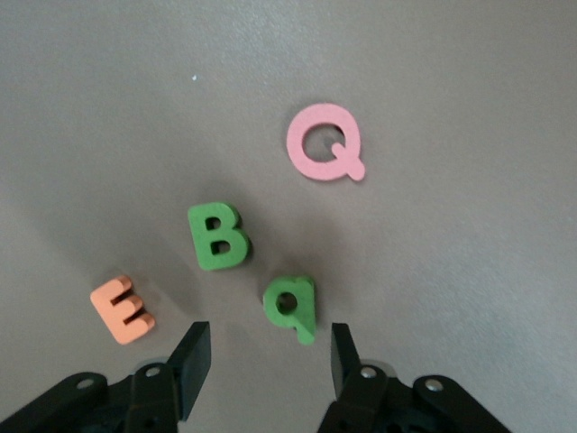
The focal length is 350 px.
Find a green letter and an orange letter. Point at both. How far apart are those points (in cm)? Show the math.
Green letter: pixel (213, 221), depth ≈ 16.9 cm
Orange letter: pixel (123, 315), depth ≈ 17.7 cm
Difference across the image ≈ 6.8 cm
Depth difference = 17.7 - 16.9 = 0.8 cm
Distance = √(difference across the image² + depth difference²) = √(6.8² + 0.8²) = 6.8 cm
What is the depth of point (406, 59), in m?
0.150
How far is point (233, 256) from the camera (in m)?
0.166
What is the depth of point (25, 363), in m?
0.198
